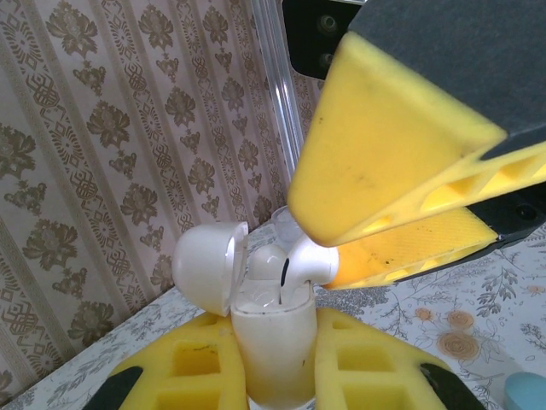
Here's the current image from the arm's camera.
please estimate depth for the charging case @ (273,342)
(A) 0.070 metres
(B) 0.409 metres
(C) 0.125 metres
(D) 0.226 metres

(A)

If I'm looking through this camera, how far away is the spot at (209,346)?
(A) 0.036 metres
(B) 0.069 metres
(C) 0.010 metres
(D) 0.019 metres

(B)

What's the distance from my viewpoint to the spot at (133,127)?
(A) 0.547 metres
(B) 0.334 metres

(A)

